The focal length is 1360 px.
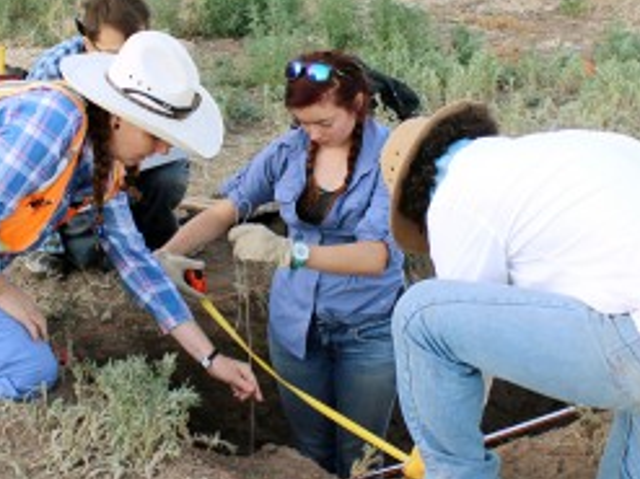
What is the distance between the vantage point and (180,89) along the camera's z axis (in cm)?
368

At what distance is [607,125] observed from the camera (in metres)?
6.51

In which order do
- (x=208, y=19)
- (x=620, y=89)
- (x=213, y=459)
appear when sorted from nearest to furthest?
(x=213, y=459), (x=620, y=89), (x=208, y=19)

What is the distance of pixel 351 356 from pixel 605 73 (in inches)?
115

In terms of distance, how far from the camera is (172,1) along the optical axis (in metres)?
8.17

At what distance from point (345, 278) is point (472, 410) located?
126cm

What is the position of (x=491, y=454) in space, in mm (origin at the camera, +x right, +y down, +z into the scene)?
(427, 534, 3428)

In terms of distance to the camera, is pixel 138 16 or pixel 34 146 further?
pixel 138 16

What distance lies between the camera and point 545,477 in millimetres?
4018

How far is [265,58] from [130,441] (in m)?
3.63

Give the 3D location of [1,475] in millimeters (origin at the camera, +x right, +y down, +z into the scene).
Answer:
(-838, 617, 3657)

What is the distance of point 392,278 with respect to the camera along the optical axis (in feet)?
14.8

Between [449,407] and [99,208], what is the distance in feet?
4.16

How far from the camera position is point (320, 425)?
192 inches

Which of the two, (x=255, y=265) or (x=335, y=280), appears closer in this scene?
(x=335, y=280)

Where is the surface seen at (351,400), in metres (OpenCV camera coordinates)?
(0.11, 0.55, 4.72)

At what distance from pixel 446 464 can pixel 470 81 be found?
12.6 feet

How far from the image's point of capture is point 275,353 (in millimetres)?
4733

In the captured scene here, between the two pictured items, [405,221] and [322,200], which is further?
[322,200]

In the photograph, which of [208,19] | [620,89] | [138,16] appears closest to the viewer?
[138,16]

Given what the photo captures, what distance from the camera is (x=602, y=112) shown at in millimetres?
6563

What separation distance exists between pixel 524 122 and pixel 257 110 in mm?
1309

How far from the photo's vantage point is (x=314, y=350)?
466cm
